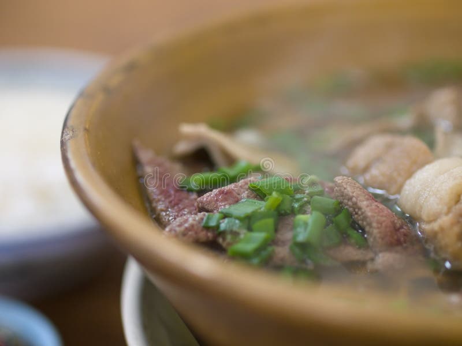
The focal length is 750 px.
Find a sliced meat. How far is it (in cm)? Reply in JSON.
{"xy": [228, 149], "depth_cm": 26.1}
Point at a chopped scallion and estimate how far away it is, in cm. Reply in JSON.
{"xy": [249, 244], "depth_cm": 19.6}
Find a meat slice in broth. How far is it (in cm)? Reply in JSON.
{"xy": [170, 198], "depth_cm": 22.9}
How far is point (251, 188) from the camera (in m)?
0.215
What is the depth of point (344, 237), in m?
0.204
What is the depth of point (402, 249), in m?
0.203
